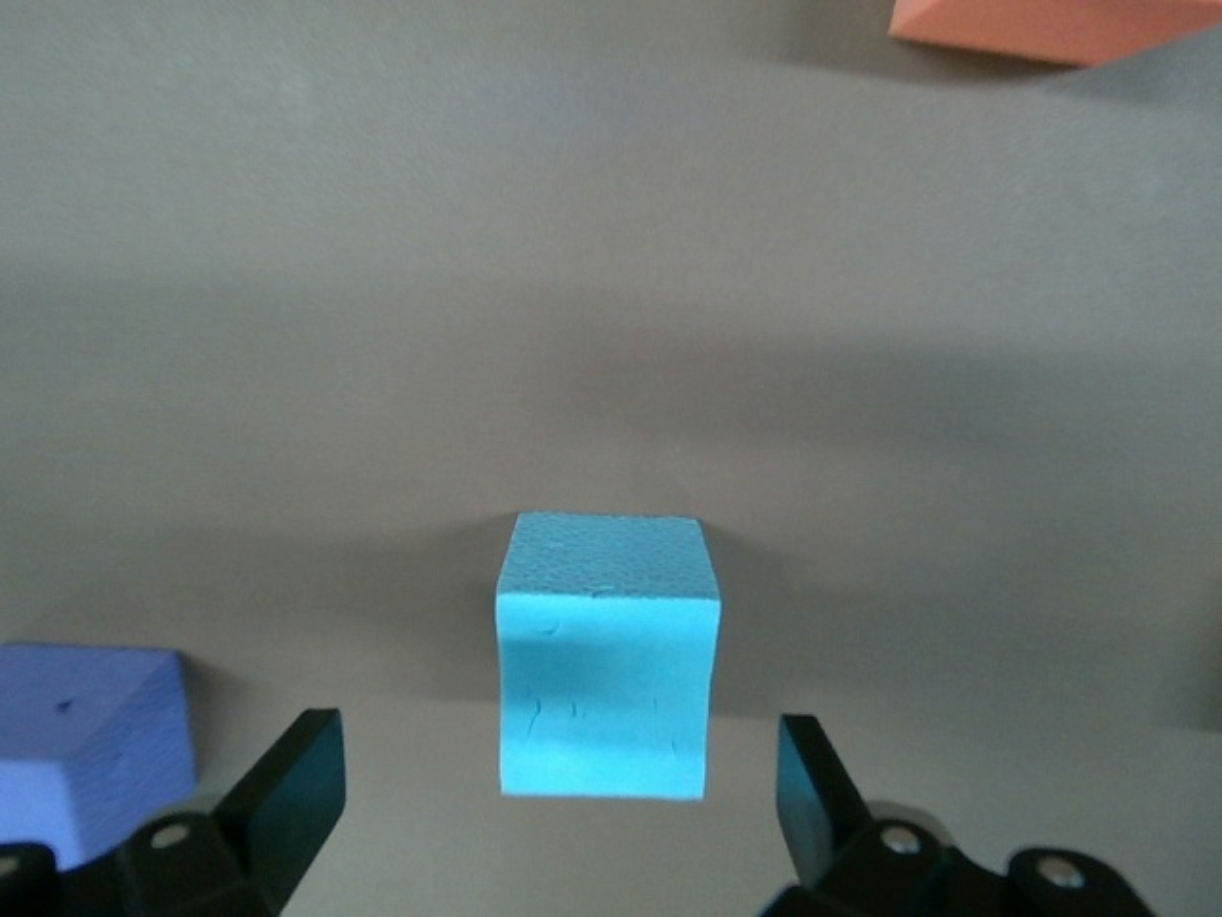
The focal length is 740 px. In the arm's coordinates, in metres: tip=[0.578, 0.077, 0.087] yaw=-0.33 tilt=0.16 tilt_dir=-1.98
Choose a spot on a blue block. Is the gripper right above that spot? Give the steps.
Blue block: pixel (608, 600)
Where the gripper would land: (574, 659)
Offset right in the image ≈ 0.009 m
Offset up in the image ≈ 0.017 m
Image right, in the arm's axes = (cos(yaw), sin(yaw)) = (cos(-0.33), sin(-0.33)) = (0.946, -0.324)
Image up, in the arm's axes = (-sin(yaw), cos(yaw)) = (0.324, 0.946)
Move = offset right × image right + offset up × image up = 0.009 × (0.946, -0.324) + 0.017 × (0.324, 0.946) = (0.014, 0.013) m
New position = tip + move = (0.578, 0.077) + (0.014, 0.013) = (0.592, 0.090) m
Distance to move = √(0.014² + 0.013²) = 0.019 m
Lined up (within 0.02 m)? 0.019 < 0.02, so yes
